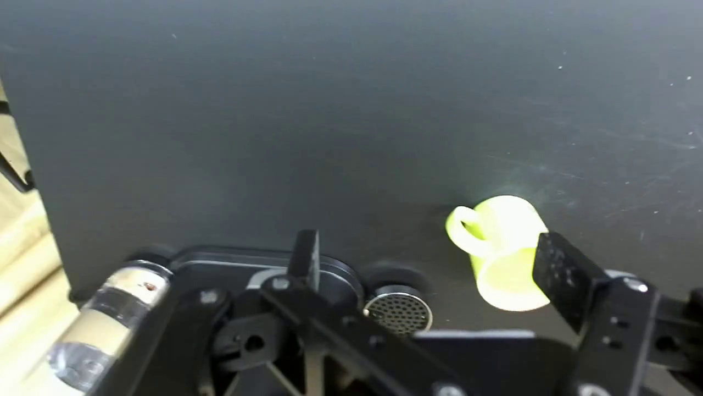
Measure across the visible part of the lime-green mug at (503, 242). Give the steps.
Physical span ≈ 12.5 cm
Edge pixels: (482, 202), (538, 307)
Span in pixels = sqrt((538 - 482)^2 + (307 - 202)^2) = 119 px
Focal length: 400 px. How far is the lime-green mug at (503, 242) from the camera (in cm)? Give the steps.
Depth = focal length * physical span / span in pixels = 400 * 12.5 / 119 = 42.0 cm
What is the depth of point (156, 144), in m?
0.463
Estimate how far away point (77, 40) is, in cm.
41.0
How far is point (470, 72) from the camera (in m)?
0.397
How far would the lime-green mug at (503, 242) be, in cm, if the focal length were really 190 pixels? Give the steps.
Depth = focal length * physical span / span in pixels = 190 * 12.5 / 119 = 20.0 cm
